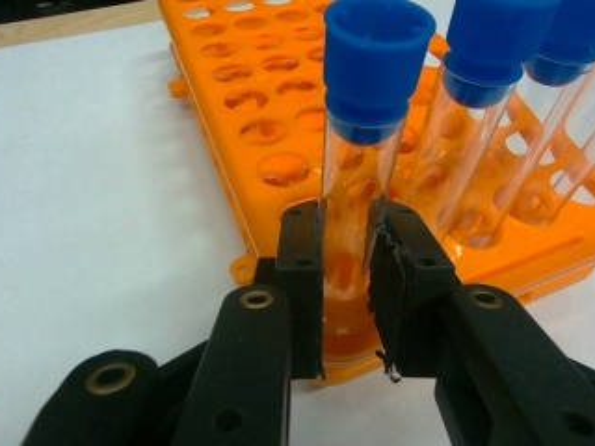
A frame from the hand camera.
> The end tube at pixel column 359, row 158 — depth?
0.064m
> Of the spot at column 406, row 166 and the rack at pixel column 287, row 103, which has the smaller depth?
the spot at column 406, row 166
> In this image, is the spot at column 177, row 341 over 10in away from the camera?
no
